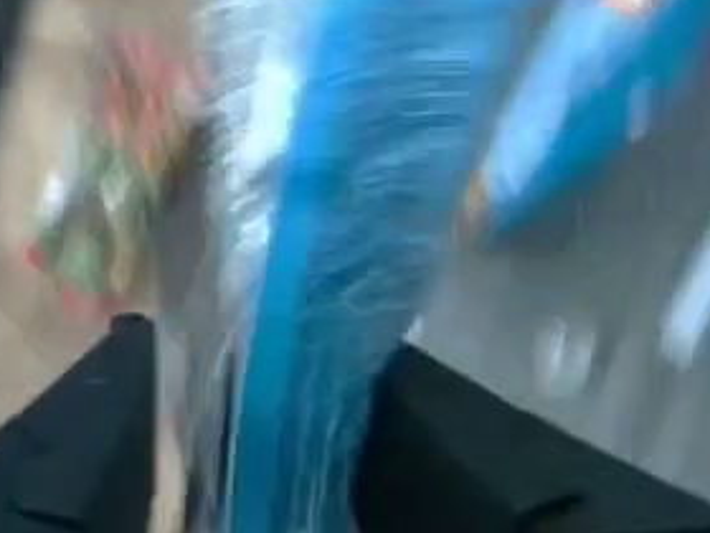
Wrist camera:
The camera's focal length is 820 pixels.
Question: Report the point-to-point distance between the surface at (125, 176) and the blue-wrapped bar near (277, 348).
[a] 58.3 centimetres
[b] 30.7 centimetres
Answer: [b]

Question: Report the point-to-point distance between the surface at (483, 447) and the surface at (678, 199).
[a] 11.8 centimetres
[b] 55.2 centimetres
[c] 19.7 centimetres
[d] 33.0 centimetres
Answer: [c]

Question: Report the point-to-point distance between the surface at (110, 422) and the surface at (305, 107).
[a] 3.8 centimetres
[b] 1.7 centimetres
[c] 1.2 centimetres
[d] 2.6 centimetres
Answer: [a]

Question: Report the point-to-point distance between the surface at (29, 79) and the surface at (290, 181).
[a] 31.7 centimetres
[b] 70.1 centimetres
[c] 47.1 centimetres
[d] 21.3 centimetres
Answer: [c]

